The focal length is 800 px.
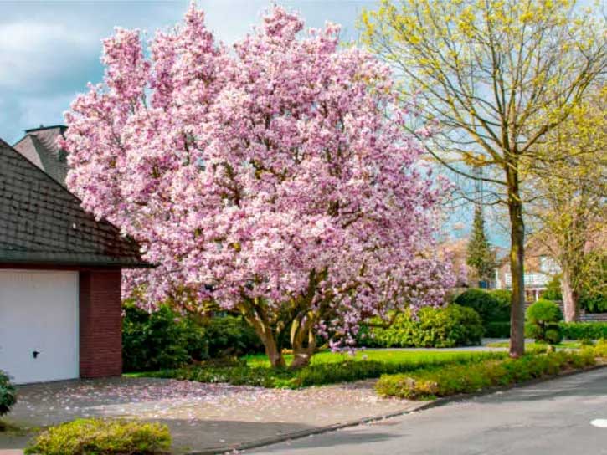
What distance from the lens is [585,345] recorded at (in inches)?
1202

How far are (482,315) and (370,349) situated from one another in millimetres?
10219

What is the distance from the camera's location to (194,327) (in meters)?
26.5

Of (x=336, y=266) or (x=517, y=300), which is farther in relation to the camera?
(x=517, y=300)

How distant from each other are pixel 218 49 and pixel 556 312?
21.3 m

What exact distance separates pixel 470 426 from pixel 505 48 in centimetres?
1257

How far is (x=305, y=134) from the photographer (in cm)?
1820

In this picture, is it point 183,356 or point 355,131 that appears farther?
point 183,356

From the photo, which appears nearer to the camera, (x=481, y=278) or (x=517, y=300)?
(x=517, y=300)

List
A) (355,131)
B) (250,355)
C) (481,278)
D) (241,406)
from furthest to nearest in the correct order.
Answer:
1. (481,278)
2. (250,355)
3. (355,131)
4. (241,406)

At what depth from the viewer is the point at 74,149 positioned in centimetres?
2161

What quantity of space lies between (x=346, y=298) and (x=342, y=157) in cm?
360

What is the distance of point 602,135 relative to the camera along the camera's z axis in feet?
71.7

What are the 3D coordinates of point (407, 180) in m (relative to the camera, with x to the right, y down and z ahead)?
(2.48, -1.13, 19.11)

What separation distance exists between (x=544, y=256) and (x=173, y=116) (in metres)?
27.1

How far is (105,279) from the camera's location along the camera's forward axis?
2098 cm

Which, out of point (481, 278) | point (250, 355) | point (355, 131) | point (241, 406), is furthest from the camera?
point (481, 278)

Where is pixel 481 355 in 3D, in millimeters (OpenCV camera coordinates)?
(5477, 3947, 24578)

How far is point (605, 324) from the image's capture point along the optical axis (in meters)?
37.7

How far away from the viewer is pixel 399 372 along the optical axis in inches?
824

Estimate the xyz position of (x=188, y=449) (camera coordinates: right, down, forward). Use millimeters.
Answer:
(-1615, 3129, 11266)

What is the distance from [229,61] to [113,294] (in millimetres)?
6837

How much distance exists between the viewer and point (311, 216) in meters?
18.0
